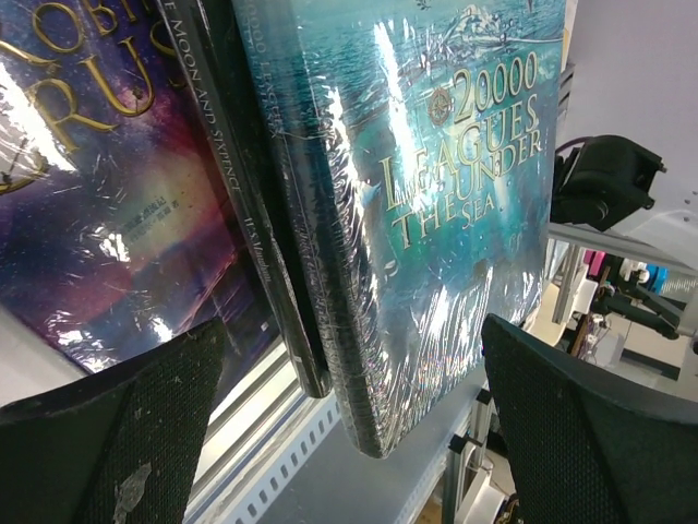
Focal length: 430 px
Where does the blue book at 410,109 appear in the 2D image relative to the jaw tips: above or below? above
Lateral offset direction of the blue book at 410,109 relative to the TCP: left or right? right
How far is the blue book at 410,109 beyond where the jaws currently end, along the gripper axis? about 5.0 centimeters
